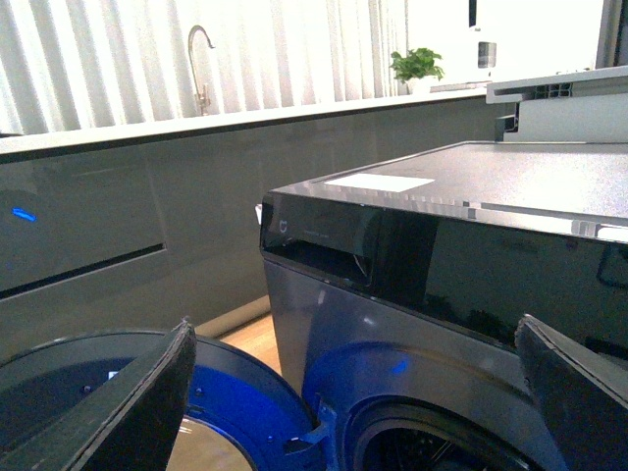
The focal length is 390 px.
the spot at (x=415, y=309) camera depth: 36 centimeters
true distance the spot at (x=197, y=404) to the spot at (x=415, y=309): 30 centimeters
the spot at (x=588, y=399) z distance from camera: 8 centimeters
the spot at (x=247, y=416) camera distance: 48 centimeters
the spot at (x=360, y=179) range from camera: 57 centimeters
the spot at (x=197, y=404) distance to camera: 48 centimeters
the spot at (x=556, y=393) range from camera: 8 centimeters
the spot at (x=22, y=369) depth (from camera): 40 centimeters
